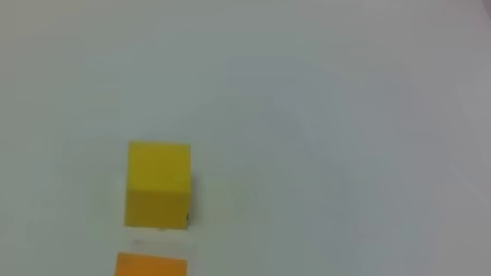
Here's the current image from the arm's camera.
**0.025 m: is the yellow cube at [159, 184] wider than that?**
Yes

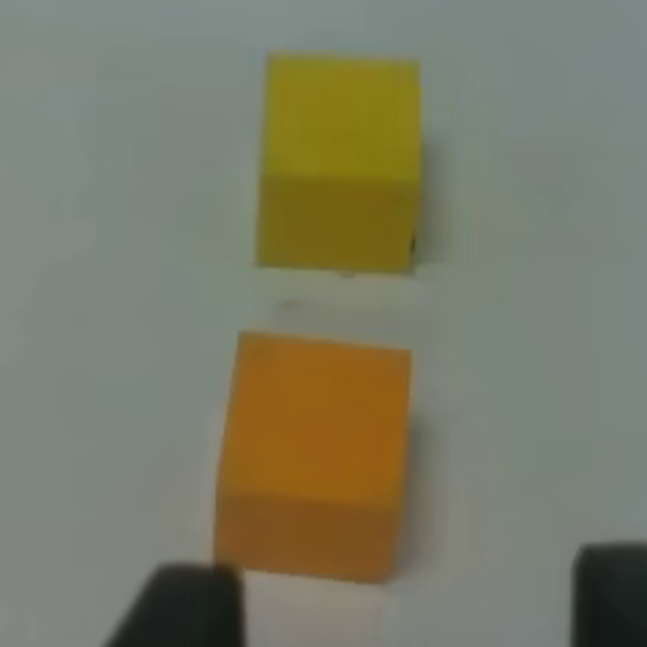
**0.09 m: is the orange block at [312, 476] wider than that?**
No

